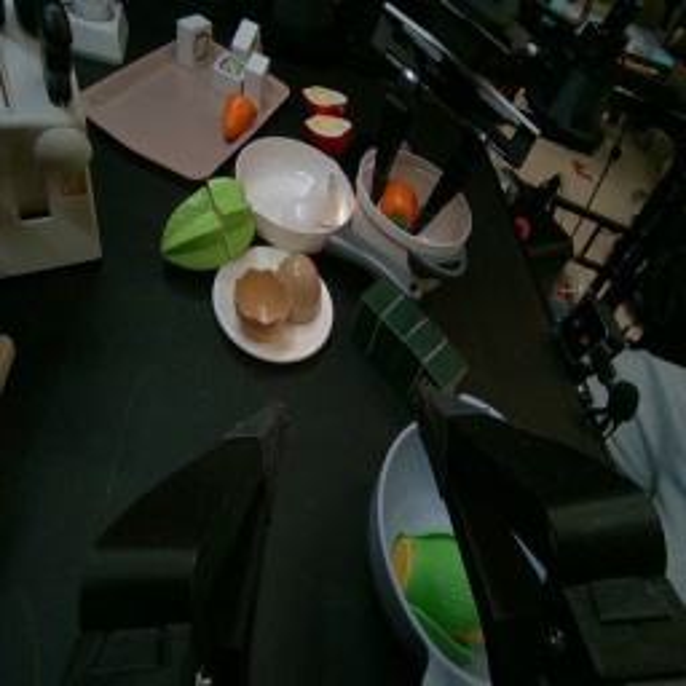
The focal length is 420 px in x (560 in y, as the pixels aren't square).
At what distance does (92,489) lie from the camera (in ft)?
0.921

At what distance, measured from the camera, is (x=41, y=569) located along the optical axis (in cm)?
25.1

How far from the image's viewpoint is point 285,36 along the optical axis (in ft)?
2.220

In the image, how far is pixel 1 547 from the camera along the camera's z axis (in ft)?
0.823

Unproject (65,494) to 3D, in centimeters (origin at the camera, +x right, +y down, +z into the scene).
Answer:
(-18.4, 7.4, 27.5)

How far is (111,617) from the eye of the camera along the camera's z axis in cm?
6.3

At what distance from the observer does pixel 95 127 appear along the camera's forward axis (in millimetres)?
467

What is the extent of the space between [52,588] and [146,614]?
0.811 ft

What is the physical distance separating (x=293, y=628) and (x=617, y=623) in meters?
0.251

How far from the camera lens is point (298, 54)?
69.2 centimetres

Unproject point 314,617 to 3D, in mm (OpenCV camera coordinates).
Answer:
(-20, 137, 282)

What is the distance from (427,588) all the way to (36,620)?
23.1cm

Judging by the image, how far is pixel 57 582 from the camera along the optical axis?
0.819 feet

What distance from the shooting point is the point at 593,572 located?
0.065 m

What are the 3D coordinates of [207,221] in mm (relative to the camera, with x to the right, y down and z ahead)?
(-124, -85, 380)

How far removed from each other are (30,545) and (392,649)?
236 mm
